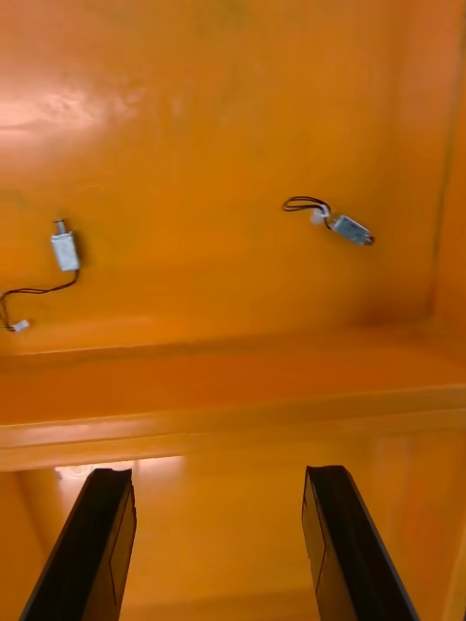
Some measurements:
**Question:** Camera distance of point (x=216, y=357)?
(1) 9.5 in
(2) 13.9 in
**Answer:** 1

**Question:** Camera distance of point (x=260, y=131)?
(1) 2.3 in
(2) 8.2 in
(3) 4.3 in
**Answer:** 2

**Question:** Camera distance of point (x=334, y=361)?
(1) 15.1 in
(2) 3.1 in
(3) 8.9 in
(4) 5.2 in
**Answer:** 3

